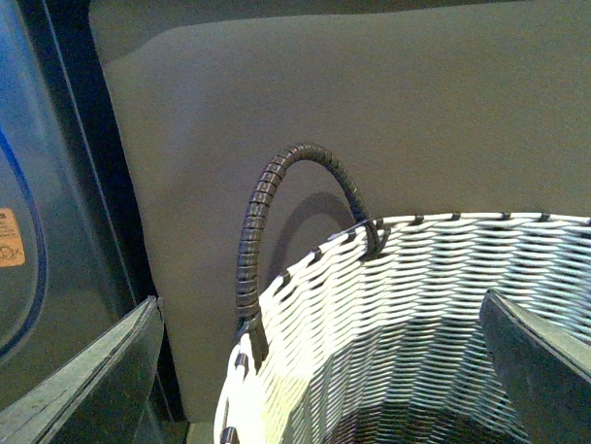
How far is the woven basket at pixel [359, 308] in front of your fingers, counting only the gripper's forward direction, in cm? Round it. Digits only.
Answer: 17
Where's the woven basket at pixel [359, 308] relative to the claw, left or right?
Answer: right
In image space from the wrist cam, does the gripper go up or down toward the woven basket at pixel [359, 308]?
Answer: down
